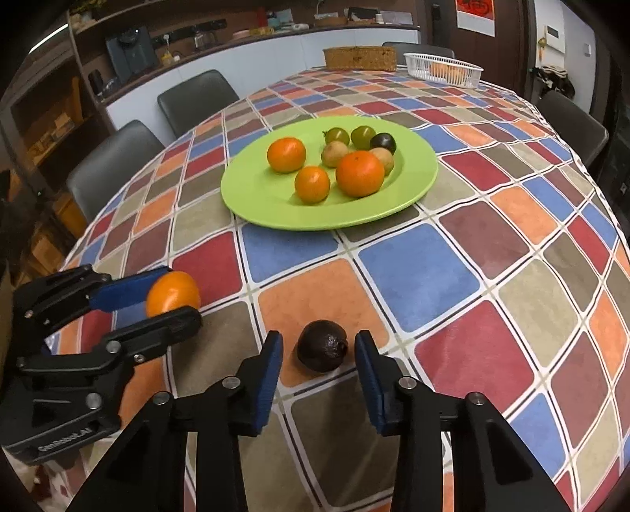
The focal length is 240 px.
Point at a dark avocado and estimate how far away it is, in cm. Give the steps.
Location: (322, 351)
Endpoints: (311, 371), (333, 322)
Size in the image = sqrt((333 - 311)^2 + (371 - 322)^2) = 54 px
Real size: about 2.8 cm
Depth = focal length * real size / size in the image = 240 * 2.8 / 54 = 12.4 cm
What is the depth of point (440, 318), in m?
0.13
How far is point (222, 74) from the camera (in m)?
0.88
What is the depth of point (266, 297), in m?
0.16
